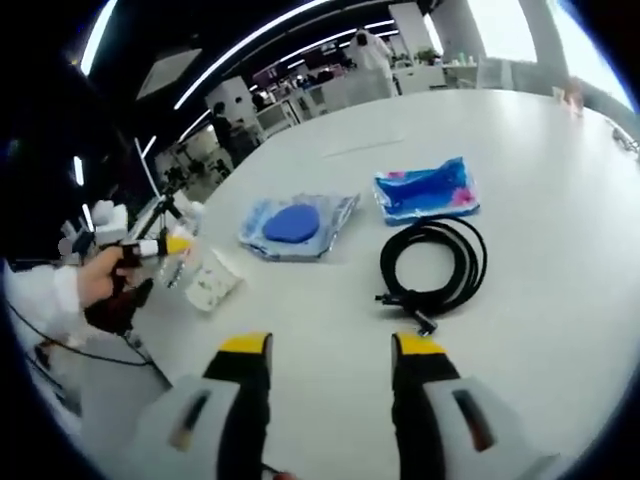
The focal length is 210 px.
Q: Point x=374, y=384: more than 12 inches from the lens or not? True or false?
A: False.
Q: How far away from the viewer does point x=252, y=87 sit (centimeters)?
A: 433.9
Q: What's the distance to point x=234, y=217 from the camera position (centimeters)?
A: 47.9
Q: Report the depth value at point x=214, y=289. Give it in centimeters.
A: 27.0
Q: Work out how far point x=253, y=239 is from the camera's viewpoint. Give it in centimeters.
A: 35.0
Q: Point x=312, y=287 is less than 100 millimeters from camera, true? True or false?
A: False.
